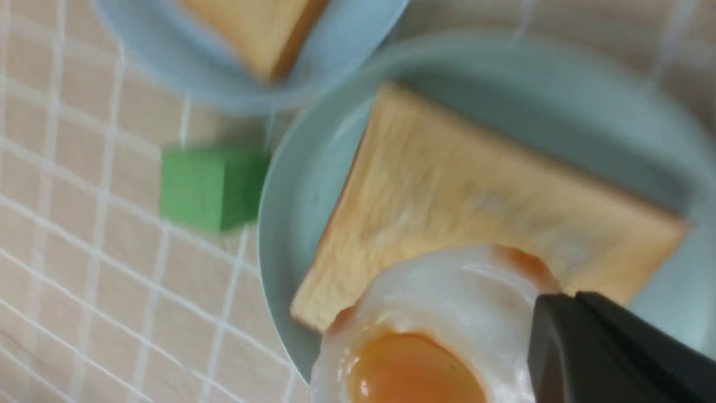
the bread at pixel (x=475, y=202) depth: 7.6 in
closer: the green cube at pixel (x=210, y=187) or the egg at pixel (x=436, y=324): the egg
closer to camera (pixel (x=381, y=190) vs pixel (x=409, y=326)): pixel (x=409, y=326)
closer: pixel (x=313, y=321) or pixel (x=112, y=378): pixel (x=313, y=321)
nearer the camera, pixel (x=360, y=155) or pixel (x=148, y=369): pixel (x=360, y=155)
pixel (x=643, y=40) camera range: 7.0 in
